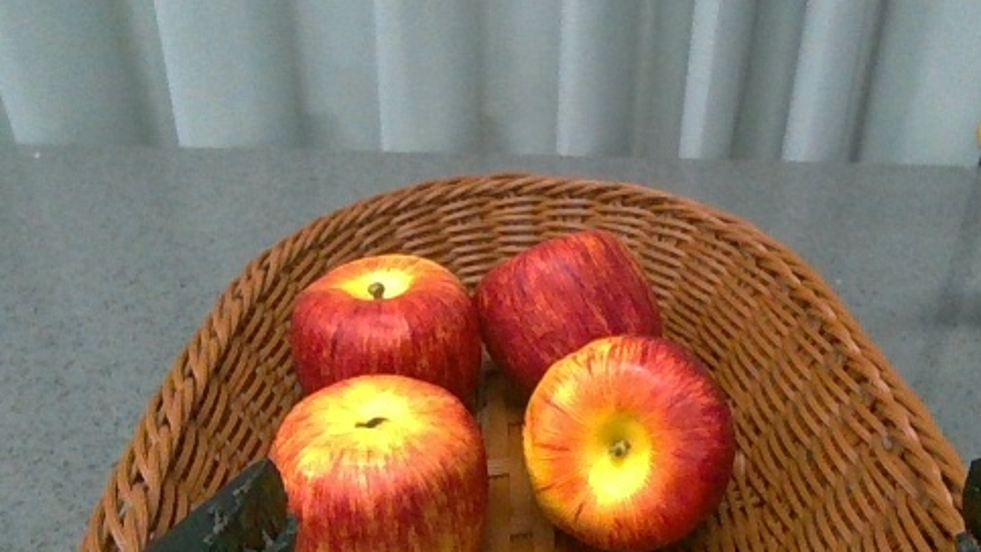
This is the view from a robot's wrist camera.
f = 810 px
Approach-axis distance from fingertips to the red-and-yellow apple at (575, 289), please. 18.1 cm
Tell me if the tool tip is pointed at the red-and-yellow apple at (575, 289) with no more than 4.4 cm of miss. no
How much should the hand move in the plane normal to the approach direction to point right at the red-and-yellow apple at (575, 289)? 0.5 cm to the right / 7.4 cm down
